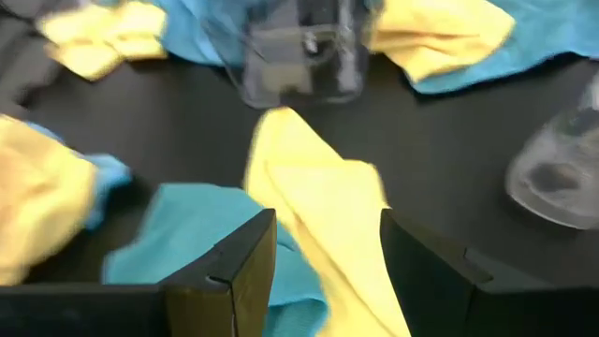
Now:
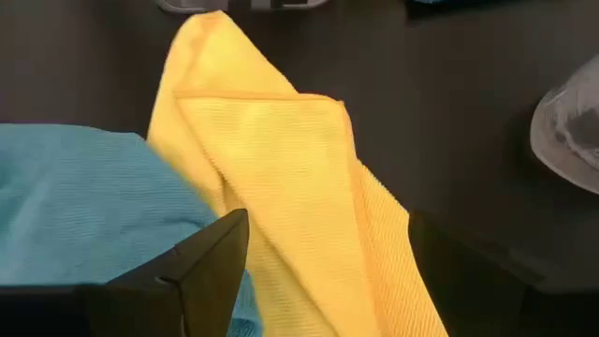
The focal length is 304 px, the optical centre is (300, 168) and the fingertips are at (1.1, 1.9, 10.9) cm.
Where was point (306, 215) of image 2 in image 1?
[353, 240]
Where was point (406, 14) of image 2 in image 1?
[415, 101]
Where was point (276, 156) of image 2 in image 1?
[332, 202]
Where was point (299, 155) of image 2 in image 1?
[347, 202]
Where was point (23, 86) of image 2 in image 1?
[163, 159]
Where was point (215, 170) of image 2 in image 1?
[293, 213]
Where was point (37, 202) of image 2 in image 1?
[185, 234]
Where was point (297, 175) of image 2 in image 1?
[346, 214]
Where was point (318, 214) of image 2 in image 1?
[361, 240]
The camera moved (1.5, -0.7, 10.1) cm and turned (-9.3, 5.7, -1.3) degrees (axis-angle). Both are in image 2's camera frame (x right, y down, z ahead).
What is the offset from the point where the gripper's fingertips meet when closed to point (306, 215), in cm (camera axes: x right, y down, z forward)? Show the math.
Match in image 1: (353, 240)
Lens distortion: small
Without the rotation = (353, 240) rotated by (9.3, -5.7, 1.3) degrees = (320, 190)
Disparity in y = 190 − 215 = -25 px
Pixels from centre = 190 − 168 = 22 px
Depth = (focal length × move down − pixels from centre × move ahead) / disparity = (304 × (-0.7) − 22 × 10.1) / (-25) = (-212.8 − 222.2) / (-25) = -435 / (-25) = 17.4 cm
Right of the camera = (x − centre x) × depth / focal length = (306 − 300) × 17.4 / 304 = 0.3 cm
Down from the camera = (y − centre y) × depth / focal length = (215 − 168) × 17.4 / 304 = 2.7 cm
From the fingertips = (right, down, depth) − fingertips = (0.3, 2.7, 17.4) − (1.1, 1.9, 10.9) = (-0.8, 0.8, 6.5) cm
Would the fingertips close on that exact spot? no
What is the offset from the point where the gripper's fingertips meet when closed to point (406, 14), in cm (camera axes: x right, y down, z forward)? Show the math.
Match in image 1: (415, 101)
Lens distortion: small
Without the rotation = (415, 101) rotated by (9.3, -5.7, 1.3) degrees = (388, 52)
Disparity in y = 52 − 14 = 38 px
Pixels from centre = 52 − 168 = -116 px
Depth = (focal length × move down − pixels from centre × move ahead) / disparity = (304 × (-0.7) − (-116) × 10.1) / 38 = (-212.8 − (-1171.6)) / 38 = 958.8 / 38 = 25.2 cm
Right of the camera ≈ 8.9 cm
Down from the camera ≈ -12.9 cm
From the fingertips = (right, down, depth) − fingertips = (8.9, -12.9, 25.2) − (1.1, 1.9, 10.9) = (7.8, -14.8, 14.3) cm
Would the fingertips close on that exact spot? no
